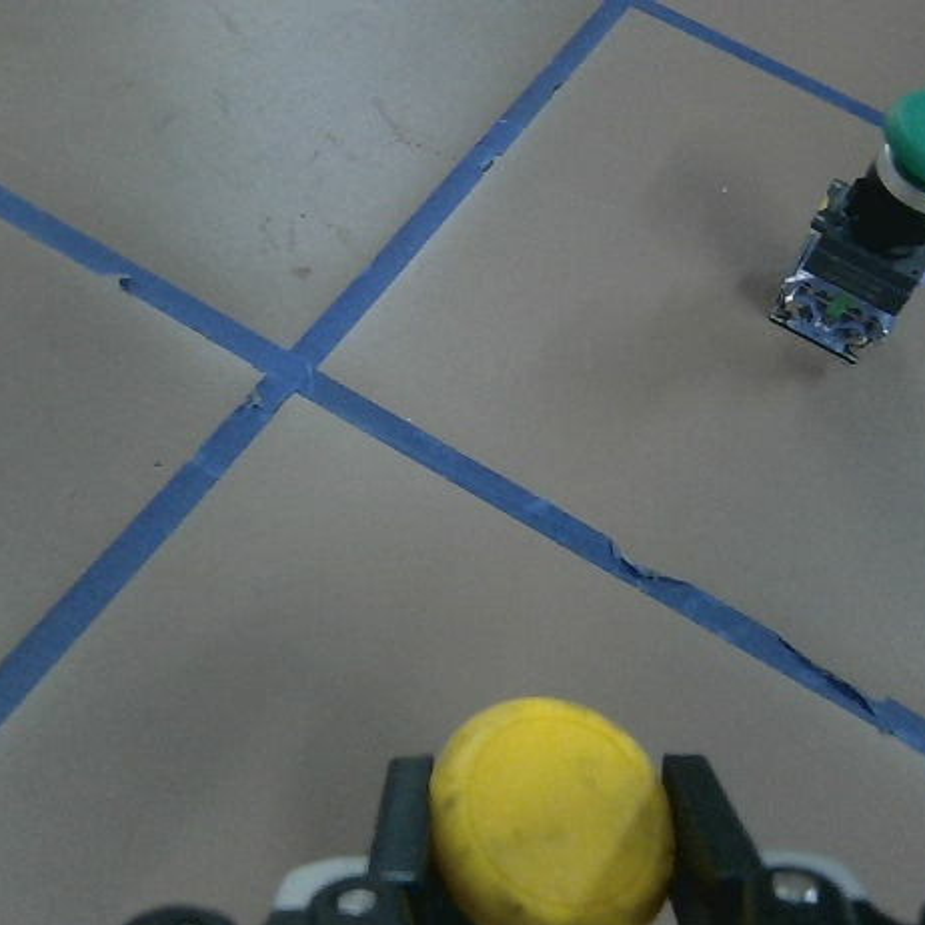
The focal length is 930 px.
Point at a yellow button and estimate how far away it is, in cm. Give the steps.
Position in the image: (547, 799)
Edge pixels: (433, 828), (671, 828)
Apparent span = 671 − 433 = 238 px
Real span ≈ 3.5 cm
Distance = focal length × real span ÷ apparent span = 930 × 3.5 ÷ 238 = 13.7 cm
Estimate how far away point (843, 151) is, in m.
0.361
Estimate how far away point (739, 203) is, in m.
0.337
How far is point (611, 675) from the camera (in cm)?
24.0
